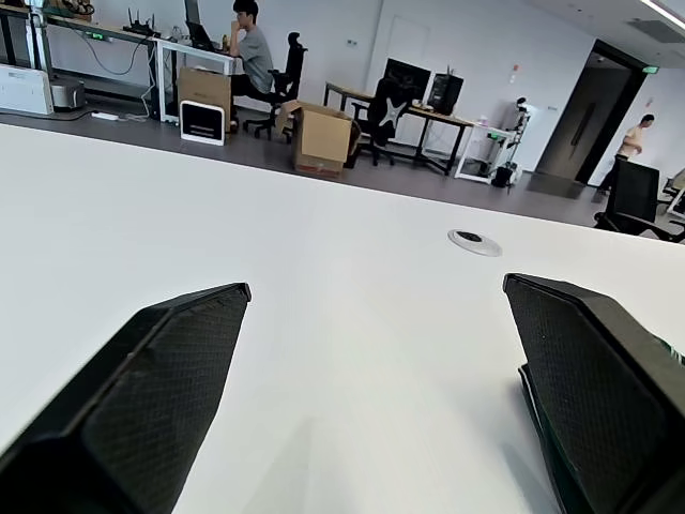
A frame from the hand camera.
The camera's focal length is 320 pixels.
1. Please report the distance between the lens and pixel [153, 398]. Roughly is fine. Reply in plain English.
It's roughly 6 centimetres from the lens.
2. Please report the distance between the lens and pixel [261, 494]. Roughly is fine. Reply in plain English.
It's roughly 14 centimetres from the lens.
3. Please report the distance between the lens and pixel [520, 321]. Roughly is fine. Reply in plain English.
It's roughly 9 centimetres from the lens.
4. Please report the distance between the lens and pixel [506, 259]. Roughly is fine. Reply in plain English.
It's roughly 45 centimetres from the lens.
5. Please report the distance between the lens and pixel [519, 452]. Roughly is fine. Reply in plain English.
It's roughly 19 centimetres from the lens.
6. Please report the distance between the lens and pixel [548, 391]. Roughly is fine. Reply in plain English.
It's roughly 7 centimetres from the lens.
